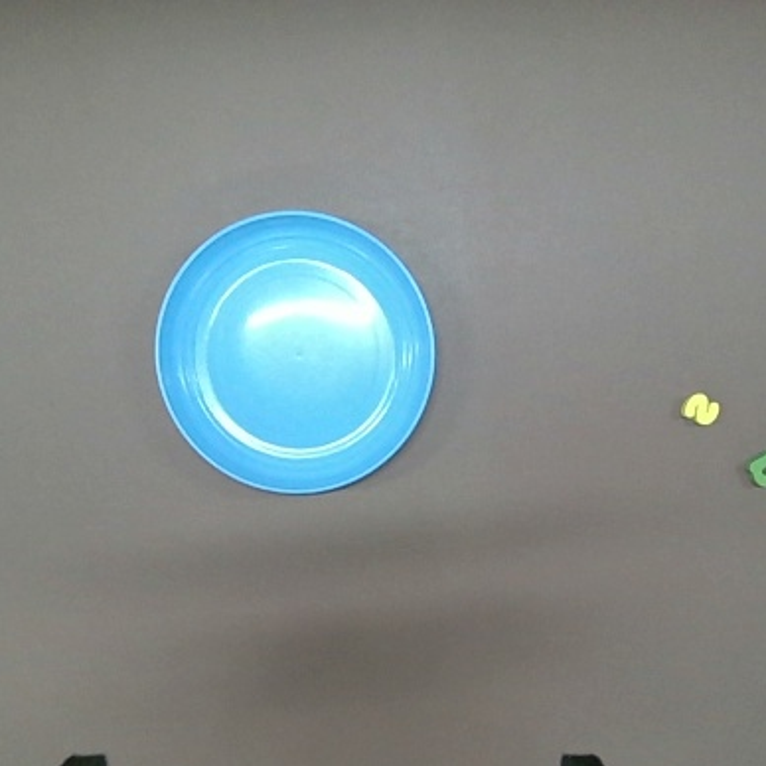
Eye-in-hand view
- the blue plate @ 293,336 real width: 19.6 cm.
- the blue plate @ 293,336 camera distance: 55.7 cm.
